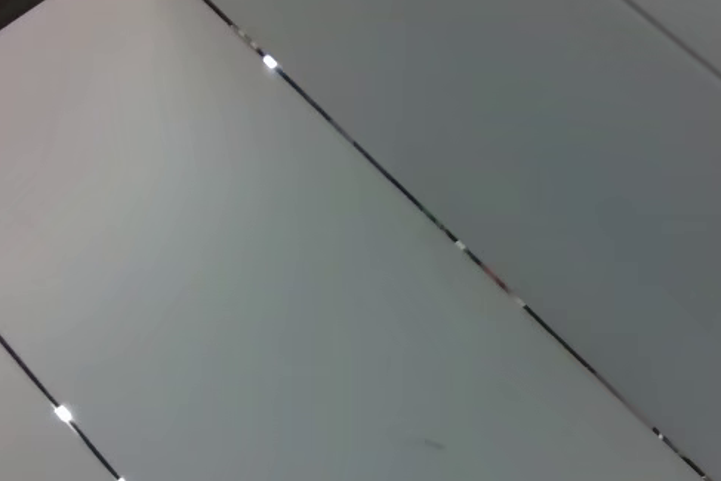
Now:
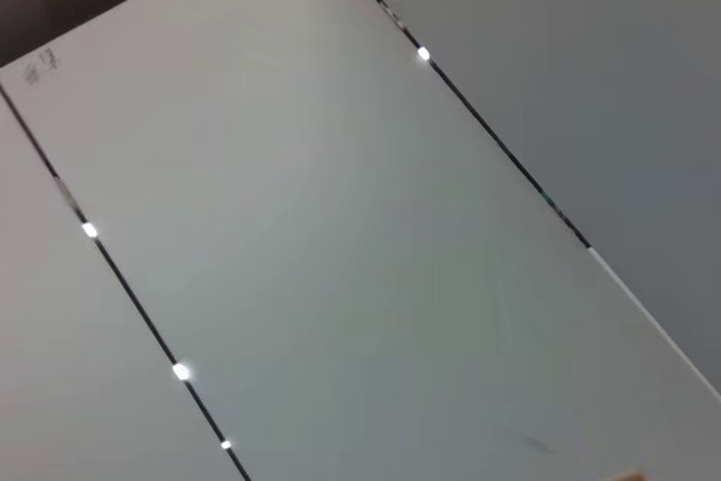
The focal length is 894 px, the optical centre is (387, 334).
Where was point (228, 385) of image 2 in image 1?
[117, 422]
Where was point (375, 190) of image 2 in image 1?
[244, 208]
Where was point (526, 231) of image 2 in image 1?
[397, 235]
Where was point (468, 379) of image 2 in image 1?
[356, 387]
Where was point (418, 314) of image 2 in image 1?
[301, 328]
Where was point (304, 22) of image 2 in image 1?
[153, 44]
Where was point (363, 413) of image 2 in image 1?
[257, 433]
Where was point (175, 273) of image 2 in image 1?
[48, 314]
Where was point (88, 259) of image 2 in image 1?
out of view
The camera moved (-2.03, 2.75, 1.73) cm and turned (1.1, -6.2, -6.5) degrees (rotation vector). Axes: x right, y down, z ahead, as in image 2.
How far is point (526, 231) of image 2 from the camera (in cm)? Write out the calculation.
In image 1: (397, 235)
Lens distortion: small
With the camera's turn undone = (397, 235) rotated by (-1.1, 6.2, 6.5) degrees = (504, 259)
Shift in y = 259 - 231 = 28 px
Pixels from centre = 259 - 334 = -75 px
Depth = (focal length · move down - pixels from centre · move ahead) / shift = (894 · 2.75 - (-75) · 1.73) / 28 = (2458.5 - (-129.75)) / 28 = 2588.25 / 28 = 92.4 cm
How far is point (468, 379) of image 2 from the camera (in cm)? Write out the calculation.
In image 1: (356, 387)
Lens distortion: small
With the camera's turn undone = (356, 387) rotated by (-1.1, 6.2, 6.5) degrees = (446, 406)
Shift in y = 406 - 379 = 27 px
Pixels from centre = 406 - 334 = 72 px
Depth = (focal length · move down - pixels from centre · move ahead) / shift = (894 · 2.75 - 72 · 1.73) / 27 = (2458.5 - 124.56) / 27 = 2333.94 / 27 = 86.4 cm
